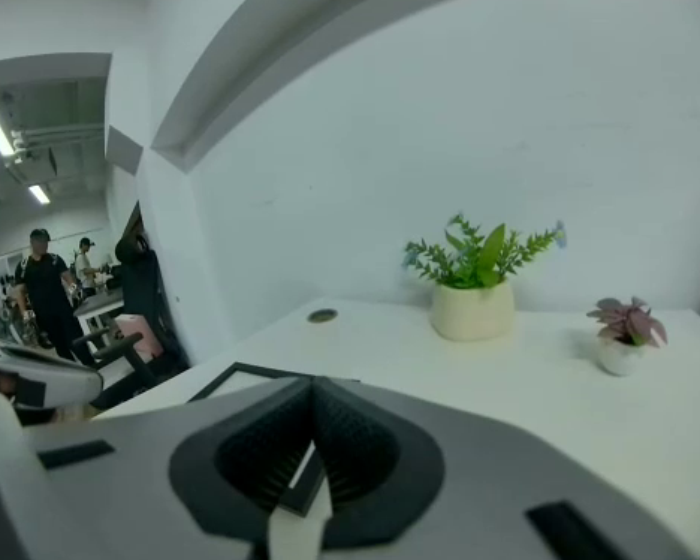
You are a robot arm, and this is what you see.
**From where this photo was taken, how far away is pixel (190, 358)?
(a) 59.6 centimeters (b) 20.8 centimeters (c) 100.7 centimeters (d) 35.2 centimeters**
c

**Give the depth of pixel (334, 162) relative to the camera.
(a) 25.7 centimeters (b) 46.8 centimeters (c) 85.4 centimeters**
b

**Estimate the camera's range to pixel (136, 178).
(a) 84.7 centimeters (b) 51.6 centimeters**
a

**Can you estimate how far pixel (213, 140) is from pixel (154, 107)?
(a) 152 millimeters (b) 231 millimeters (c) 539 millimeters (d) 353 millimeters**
d

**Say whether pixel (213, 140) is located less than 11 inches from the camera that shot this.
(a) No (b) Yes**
a

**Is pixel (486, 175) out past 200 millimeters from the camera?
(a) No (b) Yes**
b

